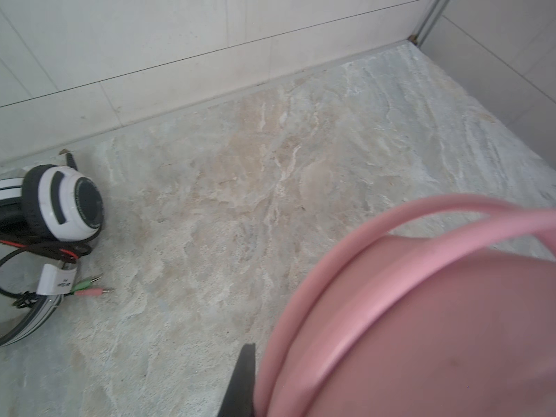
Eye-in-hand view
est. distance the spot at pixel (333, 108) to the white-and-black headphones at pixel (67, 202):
49 cm
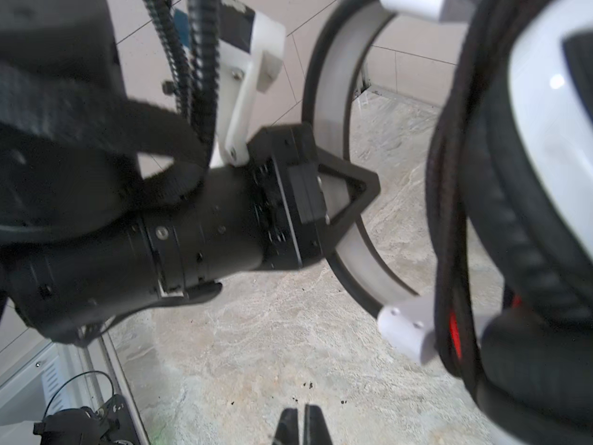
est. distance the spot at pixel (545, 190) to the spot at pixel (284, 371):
43 cm
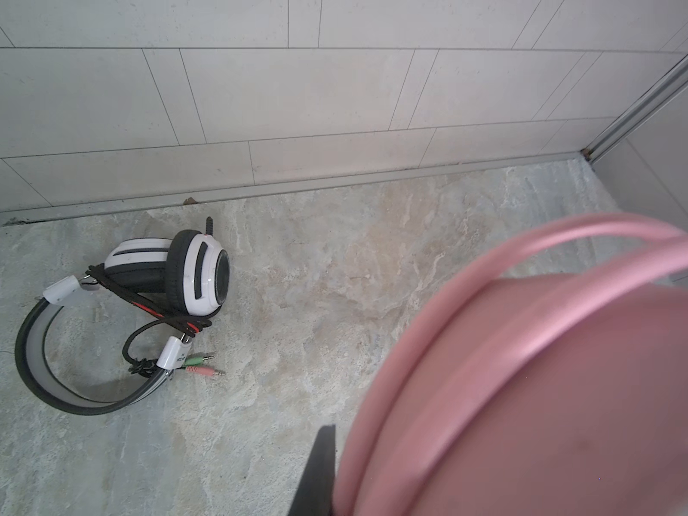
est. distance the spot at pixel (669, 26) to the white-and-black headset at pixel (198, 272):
79 cm
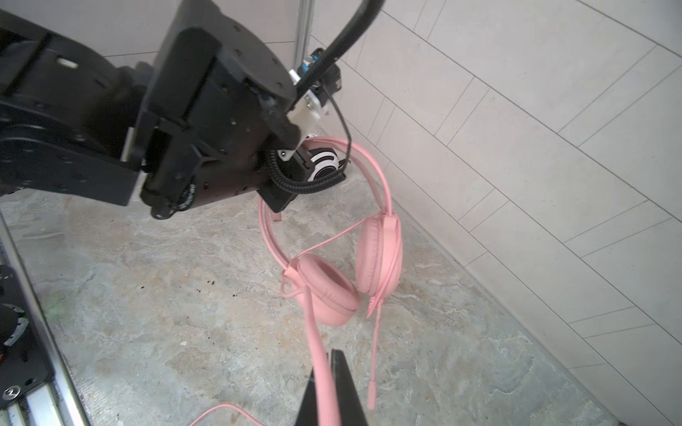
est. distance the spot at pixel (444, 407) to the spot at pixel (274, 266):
41 cm
